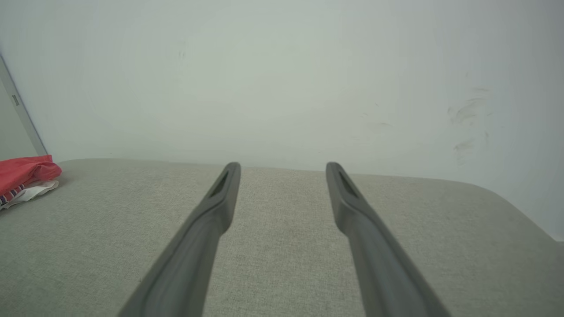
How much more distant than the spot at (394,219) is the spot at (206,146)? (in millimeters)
354 mm
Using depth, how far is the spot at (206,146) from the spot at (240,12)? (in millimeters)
384 mm
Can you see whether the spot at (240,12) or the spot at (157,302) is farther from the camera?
the spot at (240,12)
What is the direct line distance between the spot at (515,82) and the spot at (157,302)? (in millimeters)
749 mm
